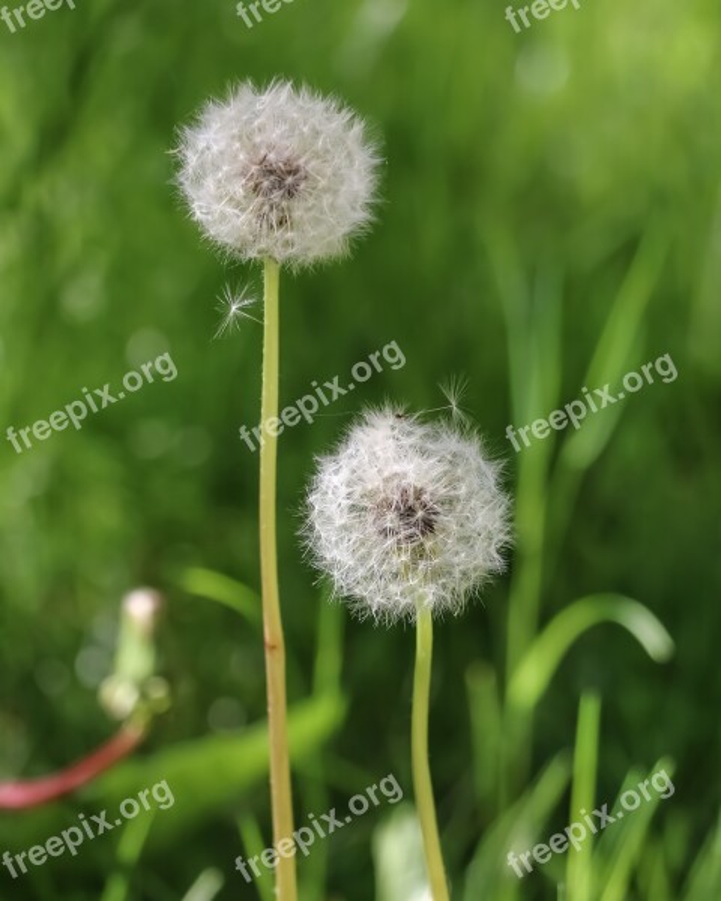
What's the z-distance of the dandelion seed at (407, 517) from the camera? About 40.7 centimeters.
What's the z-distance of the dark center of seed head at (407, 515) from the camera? About 40.7 centimeters.
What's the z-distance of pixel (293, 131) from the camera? About 43.1 centimeters.
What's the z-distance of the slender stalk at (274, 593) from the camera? About 41.5 centimeters.
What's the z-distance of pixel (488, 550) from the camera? About 41.4 centimeters.
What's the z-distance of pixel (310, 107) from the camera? About 43.7 centimeters.
